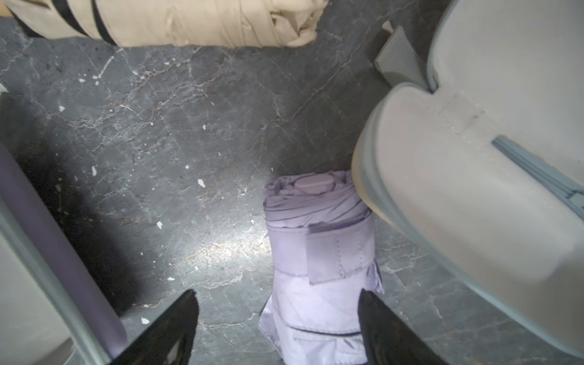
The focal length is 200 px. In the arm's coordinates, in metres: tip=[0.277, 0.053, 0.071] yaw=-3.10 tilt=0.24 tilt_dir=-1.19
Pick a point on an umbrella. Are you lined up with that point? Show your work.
Umbrella: pixel (318, 245)
Going straight down, the gripper lands at: (286, 259)
Gap right in the picture: about 0.019 m
Gap up in the picture: about 0.012 m
Picture right, in the arm's axes = (cos(yaw), sin(yaw)) = (cos(-3.10), sin(-3.10)) = (-0.999, -0.042)
Picture up, in the arm's axes = (-sin(yaw), cos(yaw)) = (0.042, -0.999)
Move = gap right * picture right + gap up * picture up = 0.019 * (-0.999, -0.042) + 0.012 * (0.042, -0.999) = (-0.018, -0.013) m
Target = tip + move = (0.277, 0.053) + (-0.018, -0.013) = (0.259, 0.040) m
Length of the move = sqrt((-0.018)^2 + (-0.013)^2) = 0.022 m
Lined up (within 0.02 m)? 0.022 >= 0.02, so no
